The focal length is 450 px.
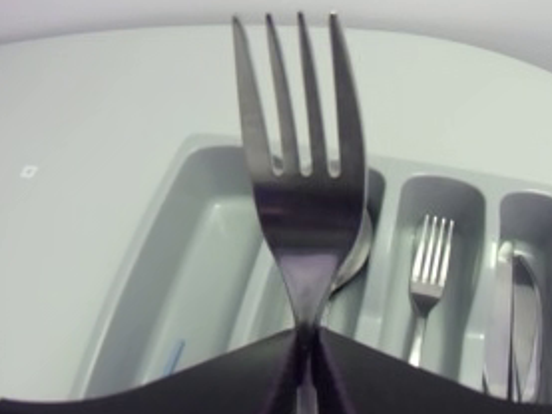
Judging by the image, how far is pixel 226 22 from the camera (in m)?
0.559

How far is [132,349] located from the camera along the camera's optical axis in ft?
0.887

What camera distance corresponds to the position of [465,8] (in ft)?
1.505

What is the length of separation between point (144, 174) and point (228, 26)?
9.72 inches

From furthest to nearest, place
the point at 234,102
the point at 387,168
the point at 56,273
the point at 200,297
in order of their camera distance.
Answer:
the point at 234,102
the point at 56,273
the point at 200,297
the point at 387,168

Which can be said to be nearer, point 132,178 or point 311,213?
point 311,213

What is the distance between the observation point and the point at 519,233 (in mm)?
288

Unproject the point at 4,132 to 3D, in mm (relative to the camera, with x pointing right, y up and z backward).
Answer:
(-329, 92, -474)

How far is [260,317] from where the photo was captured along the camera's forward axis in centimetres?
24.6

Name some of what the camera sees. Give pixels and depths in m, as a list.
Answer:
- drawer organizer (142,291): 0.279 m
- fork (311,213): 0.108 m

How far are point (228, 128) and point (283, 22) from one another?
21.1 cm

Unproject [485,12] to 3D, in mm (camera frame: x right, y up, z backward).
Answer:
(239, 230, -454)

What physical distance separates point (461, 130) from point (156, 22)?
0.432 m

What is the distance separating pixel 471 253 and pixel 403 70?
243mm

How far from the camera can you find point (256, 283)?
25.1cm

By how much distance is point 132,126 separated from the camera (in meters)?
0.438

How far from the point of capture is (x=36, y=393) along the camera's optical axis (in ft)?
0.909

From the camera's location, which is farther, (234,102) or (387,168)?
(234,102)
